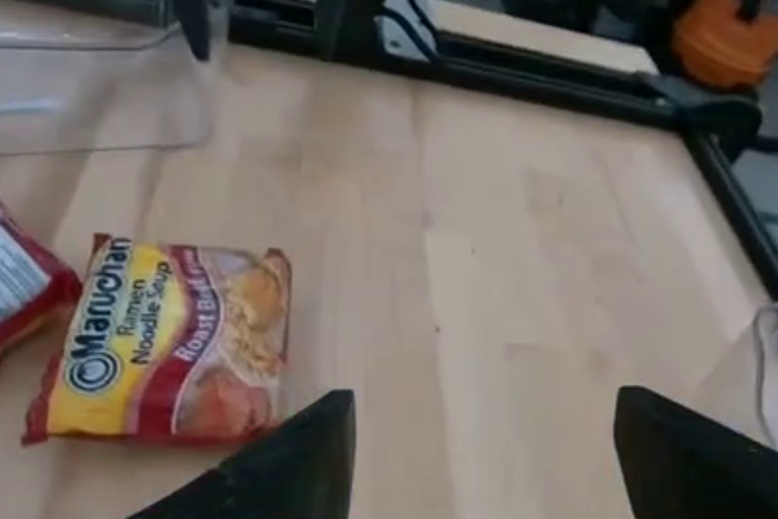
The breadth of the packet @ 163,372 is about 4.0 inches.
From the viewpoint of this photo, the packet @ 163,372 is 11.4 inches away.
